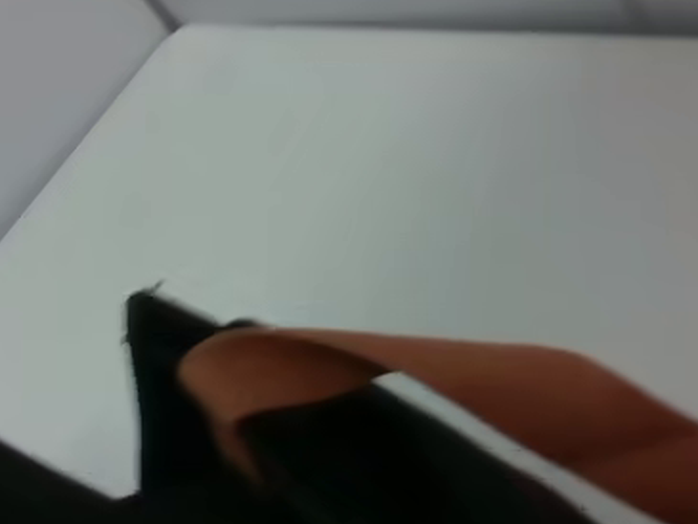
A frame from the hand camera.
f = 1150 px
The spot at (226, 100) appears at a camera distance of 29 inches.
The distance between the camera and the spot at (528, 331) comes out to 19 inches.
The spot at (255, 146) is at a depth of 27 inches.
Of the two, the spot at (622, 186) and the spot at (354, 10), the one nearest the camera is the spot at (622, 186).
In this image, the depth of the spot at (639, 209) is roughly 19 inches.
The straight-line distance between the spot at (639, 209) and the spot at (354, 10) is 11 inches.
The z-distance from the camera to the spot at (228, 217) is 26 inches.
